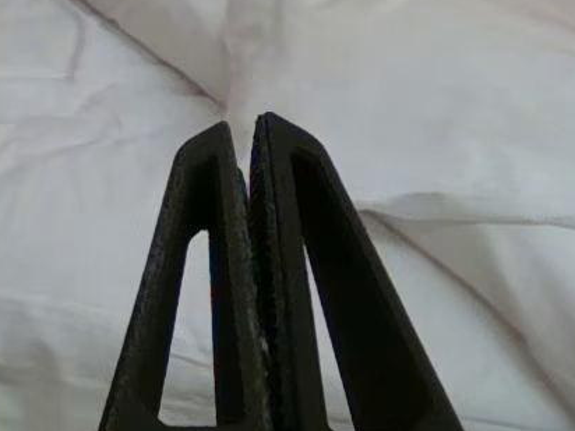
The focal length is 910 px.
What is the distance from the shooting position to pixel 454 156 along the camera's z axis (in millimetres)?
646

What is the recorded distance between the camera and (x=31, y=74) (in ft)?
2.302

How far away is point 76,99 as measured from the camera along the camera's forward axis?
2.288 feet

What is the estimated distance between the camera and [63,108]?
68.1 cm

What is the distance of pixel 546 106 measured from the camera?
686 mm

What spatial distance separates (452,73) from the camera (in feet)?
2.245

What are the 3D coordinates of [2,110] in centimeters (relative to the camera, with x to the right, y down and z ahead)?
(-20.7, -7.6, 63.6)

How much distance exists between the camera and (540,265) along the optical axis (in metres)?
0.613

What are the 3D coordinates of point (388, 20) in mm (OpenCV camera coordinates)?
(76, -153, 719)

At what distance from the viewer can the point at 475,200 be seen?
2.053 ft

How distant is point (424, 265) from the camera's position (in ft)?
2.133

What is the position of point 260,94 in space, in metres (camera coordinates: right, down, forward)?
(-0.022, -0.088, 0.655)
